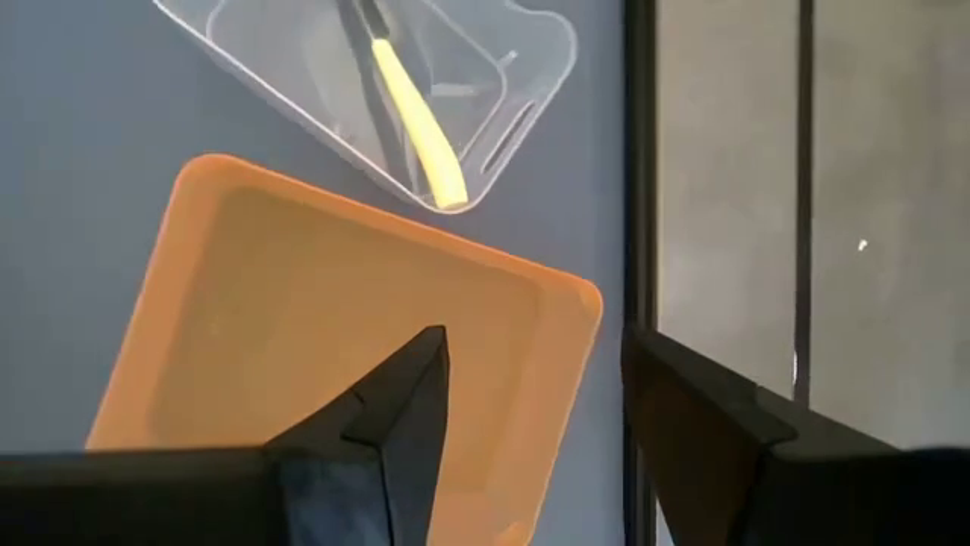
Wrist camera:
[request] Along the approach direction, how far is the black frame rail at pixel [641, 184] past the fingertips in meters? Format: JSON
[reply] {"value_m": 0.294}
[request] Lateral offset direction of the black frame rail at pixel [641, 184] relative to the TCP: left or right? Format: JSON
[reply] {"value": "right"}
